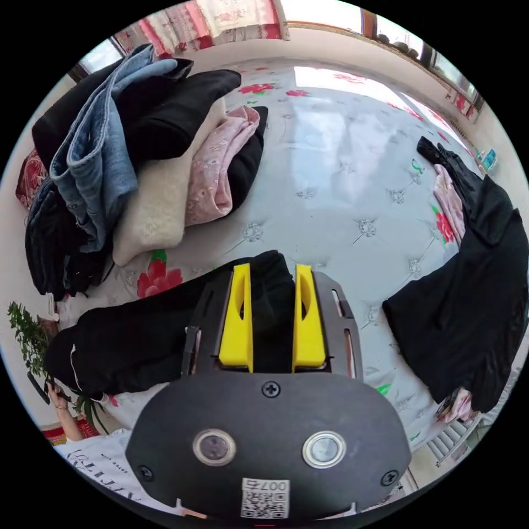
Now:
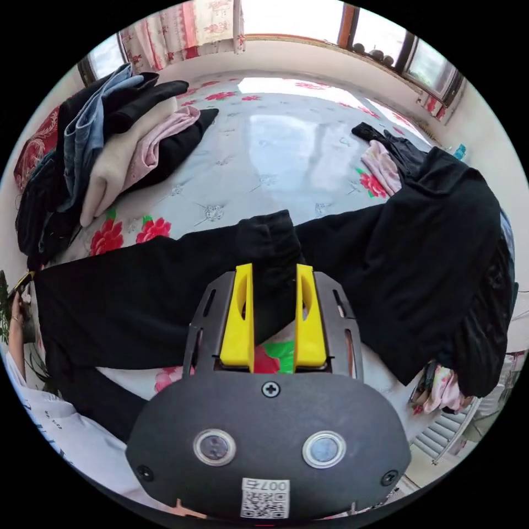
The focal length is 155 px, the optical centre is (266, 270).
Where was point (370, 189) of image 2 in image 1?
[443, 233]
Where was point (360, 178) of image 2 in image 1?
[436, 220]
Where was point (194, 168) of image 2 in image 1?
[269, 201]
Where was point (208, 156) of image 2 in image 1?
[283, 182]
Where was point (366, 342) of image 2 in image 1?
[424, 382]
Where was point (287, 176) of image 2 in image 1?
[381, 222]
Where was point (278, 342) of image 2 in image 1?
hidden
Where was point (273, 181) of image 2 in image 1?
[369, 230]
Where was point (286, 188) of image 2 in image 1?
[383, 241]
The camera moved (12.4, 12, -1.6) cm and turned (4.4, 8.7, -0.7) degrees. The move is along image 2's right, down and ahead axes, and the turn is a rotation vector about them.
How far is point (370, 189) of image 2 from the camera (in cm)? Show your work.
Match in image 1: (443, 233)
Lens distortion: too large to triangulate
Estimated depth: about 26.6 cm
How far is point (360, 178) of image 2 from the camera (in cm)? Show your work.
Match in image 1: (436, 220)
Lens distortion: too large to triangulate
Estimated depth: about 27.3 cm
